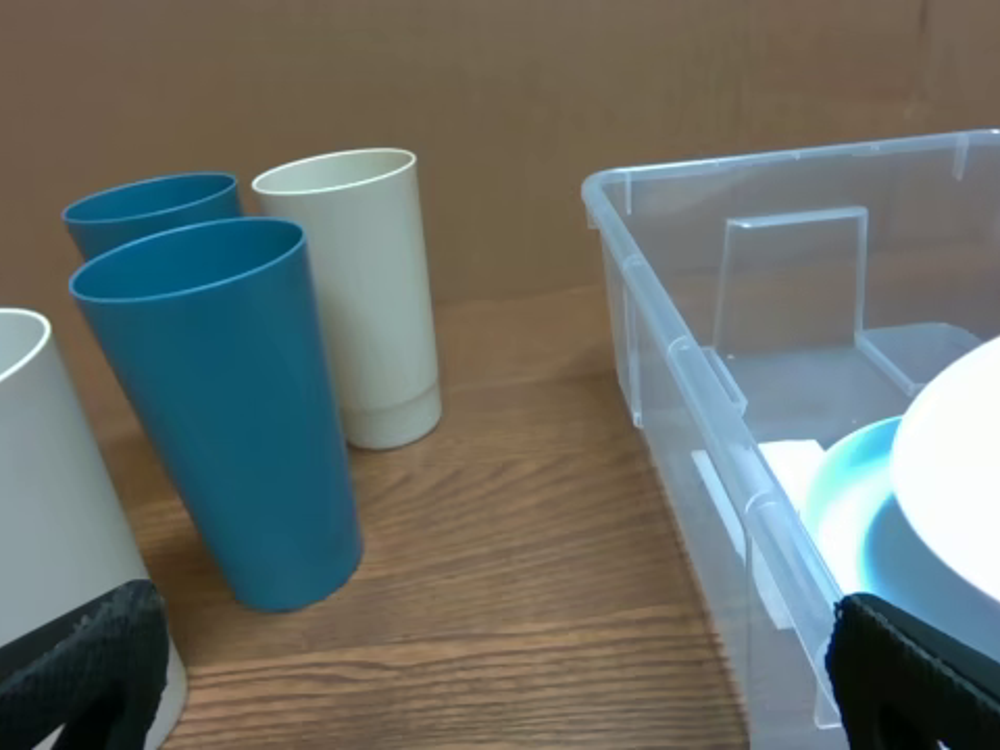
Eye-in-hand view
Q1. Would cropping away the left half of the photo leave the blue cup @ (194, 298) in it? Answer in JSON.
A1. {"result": "no"}

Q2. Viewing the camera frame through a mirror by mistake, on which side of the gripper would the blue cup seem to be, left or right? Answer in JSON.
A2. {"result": "right"}

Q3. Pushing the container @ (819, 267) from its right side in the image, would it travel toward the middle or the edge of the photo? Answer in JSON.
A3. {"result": "the middle"}

